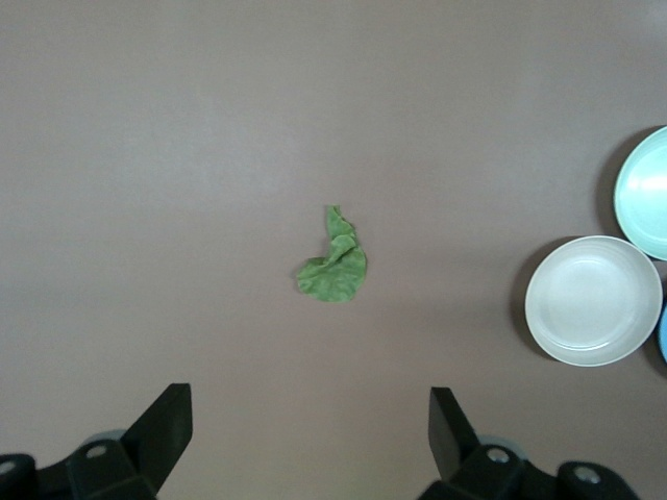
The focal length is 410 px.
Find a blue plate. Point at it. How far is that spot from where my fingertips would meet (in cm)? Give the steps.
Where the fingertips would meet: at (311, 407), depth ≈ 16.4 cm
Blue plate: at (640, 195), depth ≈ 58.6 cm
Ahead = object depth - fingertip depth = 58.6 - 16.4 = 42.2 cm
Right of the fingertips ≈ 45.5 cm
Down from the fingertips ≈ -14.9 cm
Total distance = √(ahead² + right² + down²) = √(42.2² + 45.5² + (-14.9)²) = 63.8 cm
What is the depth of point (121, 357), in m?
0.65
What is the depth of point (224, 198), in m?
0.61
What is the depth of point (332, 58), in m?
0.58
